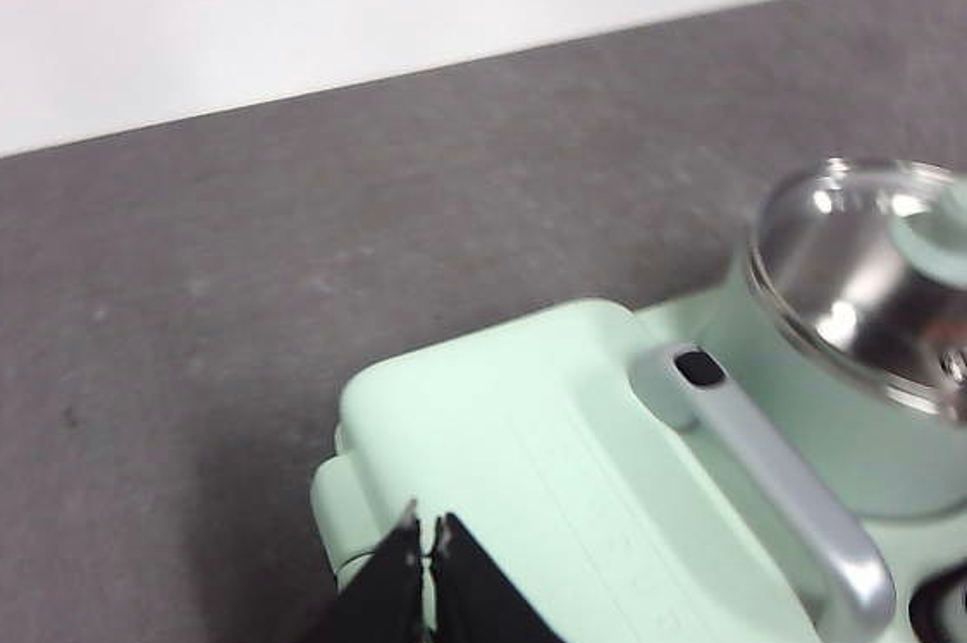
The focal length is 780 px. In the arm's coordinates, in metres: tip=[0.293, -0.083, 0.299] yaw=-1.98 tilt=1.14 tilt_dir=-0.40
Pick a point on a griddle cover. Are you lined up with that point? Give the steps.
Griddle cover: at (554, 508)
Where the gripper would land if lowered straight down: below the picture
Gap right in the picture ≈ 0.048 m
Gap up in the picture ≈ 0.122 m
Picture right, in the arm's axes = (cos(yaw), sin(yaw)) = (cos(-1.98), sin(-1.98)) = (-0.398, -0.917)
Picture up, in the arm's axes = (-sin(yaw), cos(yaw)) = (0.917, -0.398)
Move = gap right * picture right + gap up * picture up = 0.048 * (-0.398, -0.917) + 0.122 * (0.917, -0.398) = (0.093, -0.093) m
Goal = tip + move = (0.293, -0.083) + (0.093, -0.093) = (0.386, -0.176) m
Distance to move = sqrt(0.093^2 + (-0.093)^2) = 0.132 m
Lined up (within 0.02 m)? 0.132 >= 0.02, so no
